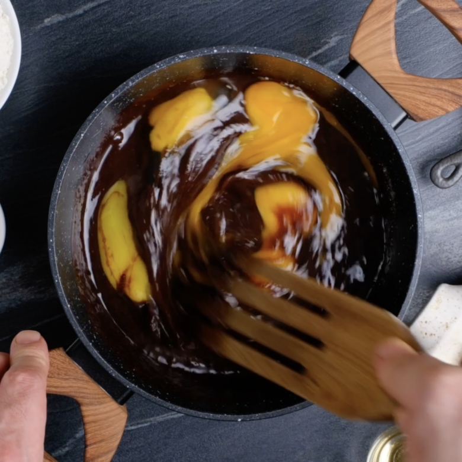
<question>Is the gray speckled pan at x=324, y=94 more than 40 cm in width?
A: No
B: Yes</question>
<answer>A</answer>
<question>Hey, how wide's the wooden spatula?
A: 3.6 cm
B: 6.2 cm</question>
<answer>B</answer>
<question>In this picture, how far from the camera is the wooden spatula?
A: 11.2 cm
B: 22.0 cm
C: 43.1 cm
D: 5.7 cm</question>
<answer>C</answer>
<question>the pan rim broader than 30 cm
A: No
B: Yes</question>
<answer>A</answer>
